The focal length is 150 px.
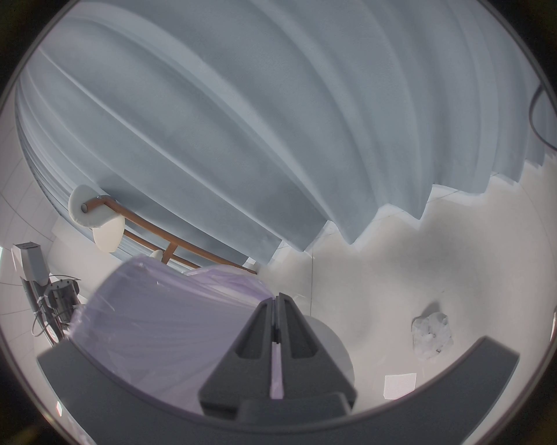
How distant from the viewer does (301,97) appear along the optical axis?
0.607 ft

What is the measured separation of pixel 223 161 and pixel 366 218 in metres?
0.404

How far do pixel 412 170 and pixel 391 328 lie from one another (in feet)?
1.169

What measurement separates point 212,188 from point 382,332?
52.4 centimetres

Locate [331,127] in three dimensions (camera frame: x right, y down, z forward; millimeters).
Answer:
(96, -172, 230)

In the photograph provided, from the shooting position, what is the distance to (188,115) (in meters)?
0.232

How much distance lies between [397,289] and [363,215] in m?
0.214

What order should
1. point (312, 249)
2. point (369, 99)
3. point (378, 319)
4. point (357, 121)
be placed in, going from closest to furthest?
point (369, 99)
point (357, 121)
point (378, 319)
point (312, 249)

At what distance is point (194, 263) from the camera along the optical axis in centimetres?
75.9

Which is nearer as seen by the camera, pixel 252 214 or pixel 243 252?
pixel 252 214

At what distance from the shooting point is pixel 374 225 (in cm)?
42.5

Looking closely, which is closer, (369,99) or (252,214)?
(369,99)

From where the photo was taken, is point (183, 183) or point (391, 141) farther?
point (183, 183)

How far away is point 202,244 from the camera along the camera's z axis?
0.597 m

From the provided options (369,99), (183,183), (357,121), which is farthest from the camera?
(183,183)

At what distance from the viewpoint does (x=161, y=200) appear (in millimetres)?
363

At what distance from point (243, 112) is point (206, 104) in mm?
146

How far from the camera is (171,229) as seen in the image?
52.2 cm

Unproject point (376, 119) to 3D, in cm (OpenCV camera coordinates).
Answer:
(18.1, -19.1, 21.0)

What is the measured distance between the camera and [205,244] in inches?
23.66

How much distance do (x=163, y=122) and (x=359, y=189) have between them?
17.86 inches

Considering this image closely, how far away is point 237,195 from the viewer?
0.349 m

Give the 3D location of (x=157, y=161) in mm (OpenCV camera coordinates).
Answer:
(-334, -172, 329)
